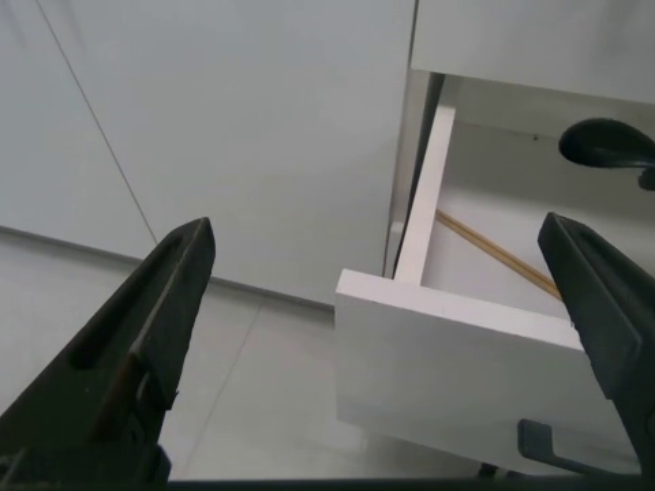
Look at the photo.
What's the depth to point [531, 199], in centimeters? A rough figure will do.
52
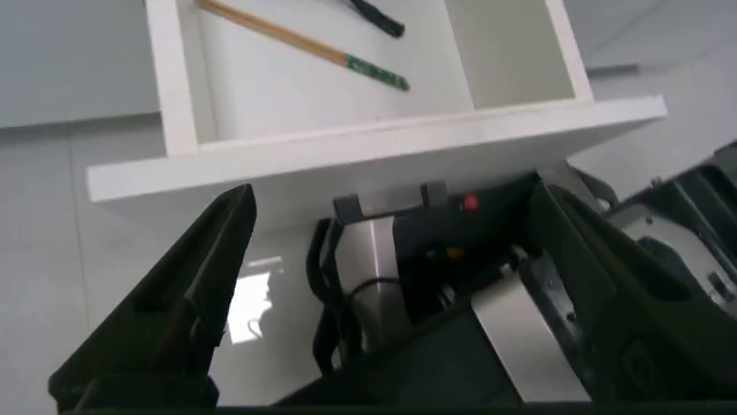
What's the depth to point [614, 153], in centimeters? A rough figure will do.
97
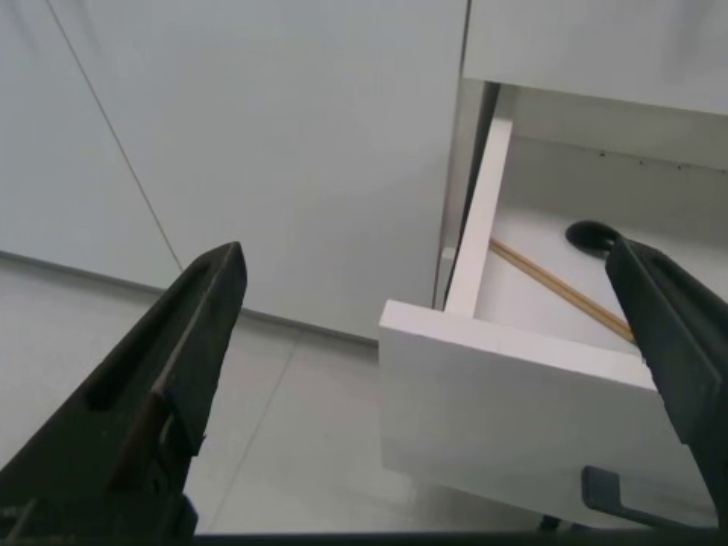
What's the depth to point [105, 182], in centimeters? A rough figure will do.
59
